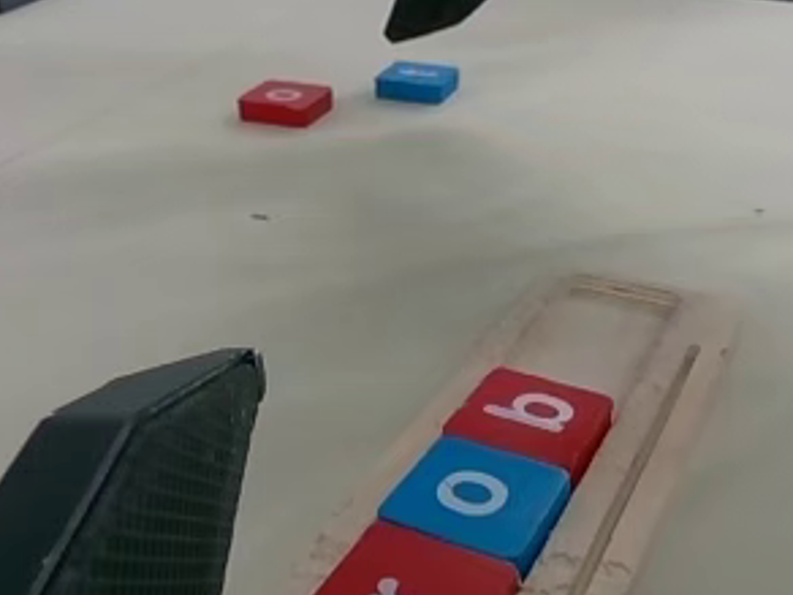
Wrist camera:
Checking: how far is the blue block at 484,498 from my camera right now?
About 0.243 m from the camera.
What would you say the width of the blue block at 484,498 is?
Best guess: 0.036 m.
